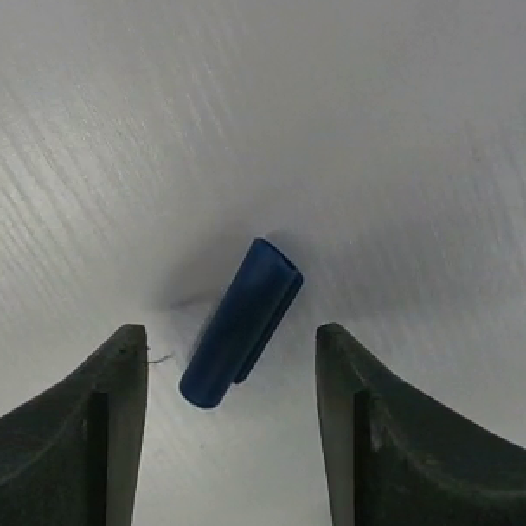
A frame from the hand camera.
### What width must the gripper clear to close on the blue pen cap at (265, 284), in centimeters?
Close to 1.4 cm.

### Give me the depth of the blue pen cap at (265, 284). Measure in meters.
About 0.146 m.

